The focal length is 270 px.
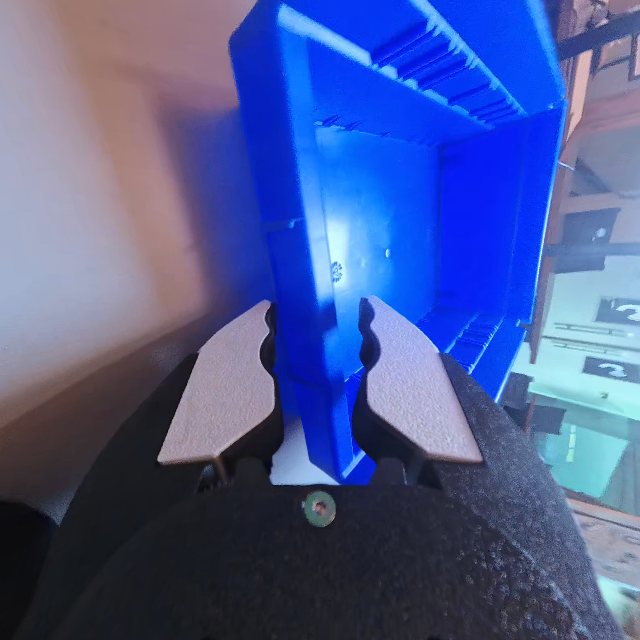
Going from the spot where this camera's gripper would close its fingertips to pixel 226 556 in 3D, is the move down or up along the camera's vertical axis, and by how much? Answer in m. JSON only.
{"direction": "down", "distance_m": 0.047}

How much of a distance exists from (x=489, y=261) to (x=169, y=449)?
34.6cm

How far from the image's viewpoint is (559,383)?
4835 millimetres

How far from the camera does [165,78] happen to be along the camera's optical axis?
0.347ft

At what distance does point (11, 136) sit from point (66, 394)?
0.084 metres

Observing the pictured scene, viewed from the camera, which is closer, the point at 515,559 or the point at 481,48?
the point at 515,559

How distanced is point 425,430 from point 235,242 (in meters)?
0.120

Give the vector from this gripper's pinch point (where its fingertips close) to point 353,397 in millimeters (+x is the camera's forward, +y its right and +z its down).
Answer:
(55, 26, 66)

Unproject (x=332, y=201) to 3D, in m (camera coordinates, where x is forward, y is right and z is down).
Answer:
(0.179, 0.008, -0.079)

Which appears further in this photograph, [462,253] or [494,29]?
[462,253]

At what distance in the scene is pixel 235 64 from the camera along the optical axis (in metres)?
0.097

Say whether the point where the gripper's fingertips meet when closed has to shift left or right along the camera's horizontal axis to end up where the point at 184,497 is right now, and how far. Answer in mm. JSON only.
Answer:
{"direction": "left", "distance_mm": 27}

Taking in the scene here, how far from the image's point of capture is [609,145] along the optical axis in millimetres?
1726

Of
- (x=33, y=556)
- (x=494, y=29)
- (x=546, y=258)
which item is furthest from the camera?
(x=546, y=258)

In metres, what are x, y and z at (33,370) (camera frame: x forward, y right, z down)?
(0.091, -0.098, 0.017)

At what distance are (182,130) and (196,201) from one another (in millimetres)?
28

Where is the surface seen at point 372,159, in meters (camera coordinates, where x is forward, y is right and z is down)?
(0.204, 0.040, -0.122)

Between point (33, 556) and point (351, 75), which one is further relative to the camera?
point (351, 75)

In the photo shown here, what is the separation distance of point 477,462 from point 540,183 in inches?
12.03

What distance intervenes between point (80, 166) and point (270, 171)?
6.4 cm

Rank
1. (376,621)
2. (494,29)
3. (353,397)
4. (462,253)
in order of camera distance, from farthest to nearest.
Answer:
(462,253) > (353,397) > (494,29) > (376,621)

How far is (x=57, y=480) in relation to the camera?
3.93 inches

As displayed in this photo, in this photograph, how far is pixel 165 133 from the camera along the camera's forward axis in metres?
0.109

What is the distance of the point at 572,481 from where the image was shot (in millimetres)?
4312

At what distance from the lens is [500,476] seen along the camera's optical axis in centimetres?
5.8

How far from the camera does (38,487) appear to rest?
96 millimetres

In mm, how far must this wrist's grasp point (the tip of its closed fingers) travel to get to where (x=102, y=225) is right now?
95
